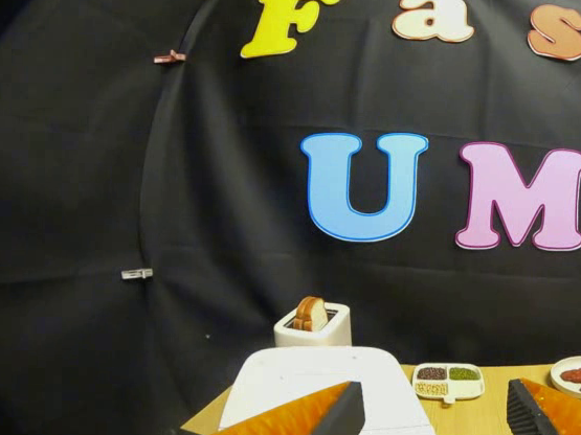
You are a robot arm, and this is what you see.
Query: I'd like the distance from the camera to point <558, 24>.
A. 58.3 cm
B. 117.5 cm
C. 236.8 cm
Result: A
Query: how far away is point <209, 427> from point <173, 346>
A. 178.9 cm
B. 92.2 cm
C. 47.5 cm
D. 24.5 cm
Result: C
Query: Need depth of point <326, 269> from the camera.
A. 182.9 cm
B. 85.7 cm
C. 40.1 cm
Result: B
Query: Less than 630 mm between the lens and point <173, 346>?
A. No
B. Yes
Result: A
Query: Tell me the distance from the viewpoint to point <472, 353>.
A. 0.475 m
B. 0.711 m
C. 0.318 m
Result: B
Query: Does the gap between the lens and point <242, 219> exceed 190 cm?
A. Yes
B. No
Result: B
